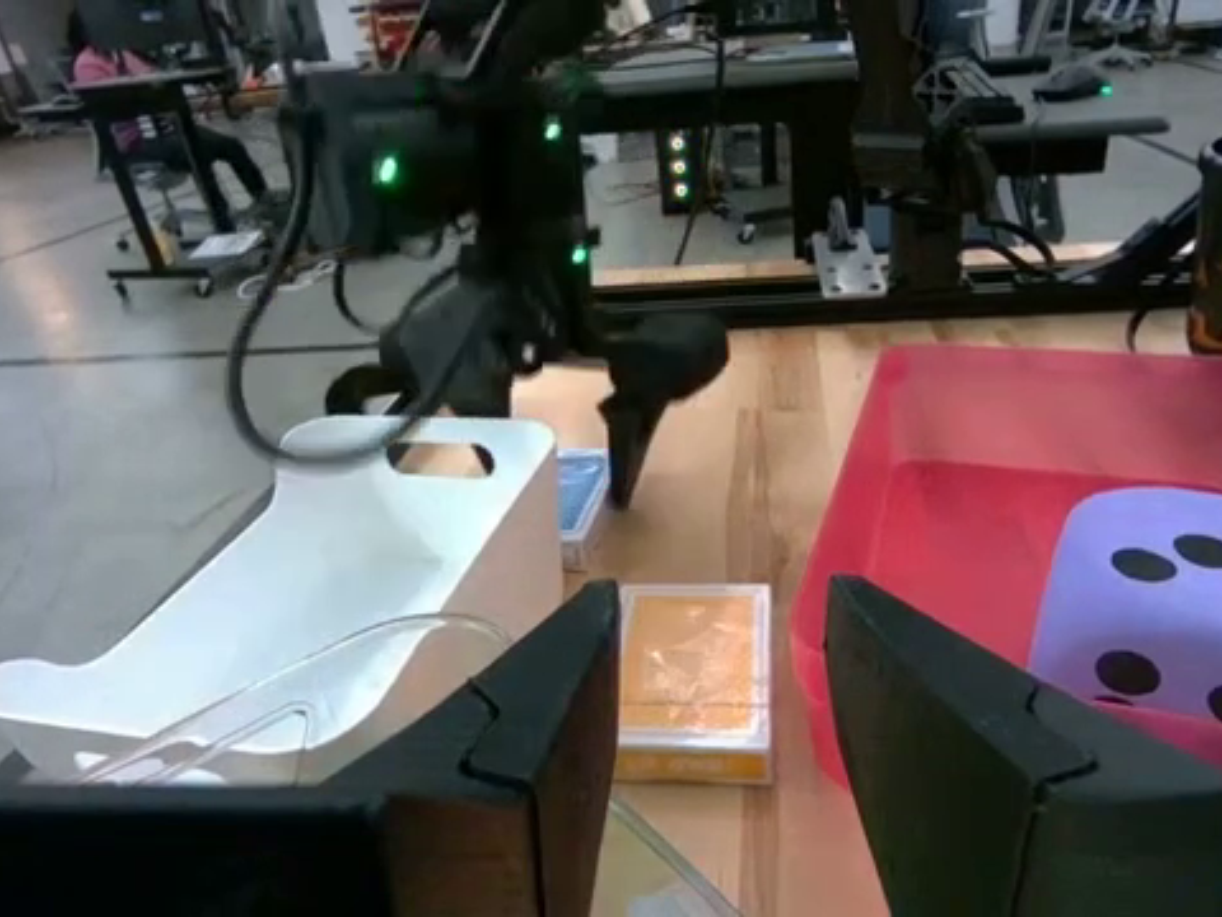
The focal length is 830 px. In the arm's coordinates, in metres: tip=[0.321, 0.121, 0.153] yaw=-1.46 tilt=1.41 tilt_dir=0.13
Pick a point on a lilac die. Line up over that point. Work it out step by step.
Lilac die: at (1200, 622)
Where the gripper would land: below the picture
Gap right in the picture ≈ 0.132 m
Gap up in the picture ≈ 0.092 m
Picture right, in the arm's axes = (cos(yaw), sin(yaw)) = (cos(-1.46), sin(-1.46)) = (0.111, -0.994)
Picture up, in the arm's axes = (-sin(yaw), cos(yaw)) = (0.994, 0.111)
Move = gap right × picture right + gap up × picture up = 0.132 × (0.111, -0.994) + 0.092 × (0.994, 0.111) = (0.106, -0.121) m
Target = tip + move = (0.321, 0.121) + (0.106, -0.121) = (0.427, 0.000) m
Length of the move = √(0.106² + (-0.121)²) = 0.161 m
Already lined up (within 0.02 m)? 0.161 ≥ 0.02, so no
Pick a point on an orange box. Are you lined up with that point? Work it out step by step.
Orange box: at (698, 737)
Where the gripper would land: below the picture
Gap right in the picture ≈ -0.013 m
Gap up in the picture ≈ 0.119 m
Picture right, in the arm's axes = (cos(yaw), sin(yaw)) = (cos(-1.46), sin(-1.46)) = (0.111, -0.994)
Picture up, in the arm's axes = (-sin(yaw), cos(yaw)) = (0.994, 0.111)
Move = gap right × picture right + gap up × picture up = -0.013 × (0.111, -0.994) + 0.119 × (0.994, 0.111) = (0.117, 0.026) m
Target = tip + move = (0.321, 0.121) + (0.117, 0.026) = (0.438, 0.147) m
Length of the move = √(0.117² + 0.026²) = 0.120 m
Lined up (within 0.02 m)? 0.120 ≥ 0.02, so no
